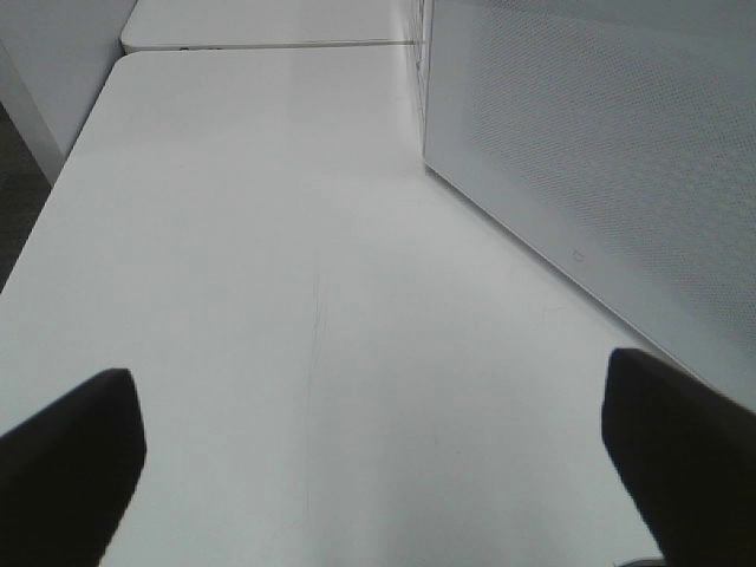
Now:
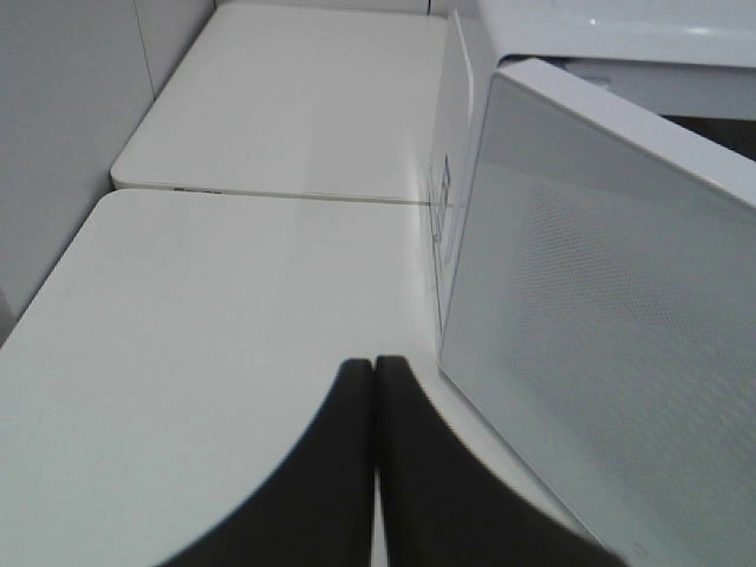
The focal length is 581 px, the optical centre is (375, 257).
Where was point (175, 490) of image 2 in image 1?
[219, 264]
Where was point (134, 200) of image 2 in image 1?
[145, 61]
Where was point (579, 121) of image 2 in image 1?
out of view
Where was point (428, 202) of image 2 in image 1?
[412, 41]
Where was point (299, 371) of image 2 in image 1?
[308, 180]
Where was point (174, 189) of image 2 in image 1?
[180, 49]
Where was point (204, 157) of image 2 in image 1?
[203, 20]
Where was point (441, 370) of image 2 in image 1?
[426, 166]
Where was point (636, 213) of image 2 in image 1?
out of view
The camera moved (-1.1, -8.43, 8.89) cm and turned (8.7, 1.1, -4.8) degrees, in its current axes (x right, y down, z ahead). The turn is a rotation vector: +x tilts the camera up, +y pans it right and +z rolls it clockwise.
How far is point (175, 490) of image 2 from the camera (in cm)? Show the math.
Match in image 1: (219, 264)
Lens distortion: small
Without the rotation = (219, 264) rotated by (-8.7, -1.1, 4.8) degrees = (201, 339)
Parallax in y = 339 - 490 = -151 px
Pixels from centre = 339 - 257 = 82 px
Depth = (focal length * move down - pixels from centre * move ahead) / parallax = (581 * (-8.43) - 82 * 8.89) / (-151) = (-4897.83 - 728.98) / (-151) = -5626.81 / (-151) = 37.3 cm
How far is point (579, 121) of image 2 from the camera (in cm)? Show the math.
Match in image 1: out of view, so can't triangulate
Depth ≈ 26.4 cm
